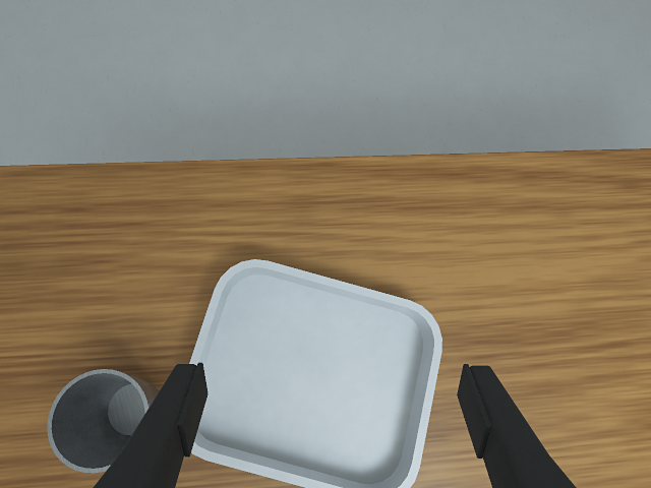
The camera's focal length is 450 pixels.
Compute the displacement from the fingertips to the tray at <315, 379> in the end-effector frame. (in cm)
Left: 1.2 cm, then down: 22.3 cm, then forward: 21.5 cm.

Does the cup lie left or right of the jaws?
Left.

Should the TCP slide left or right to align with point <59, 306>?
Left.

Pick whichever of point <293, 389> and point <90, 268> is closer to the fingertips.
Point <293, 389>.

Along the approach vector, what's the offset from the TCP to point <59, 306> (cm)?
25.0 cm.

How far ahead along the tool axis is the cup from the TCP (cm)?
16.9 cm.

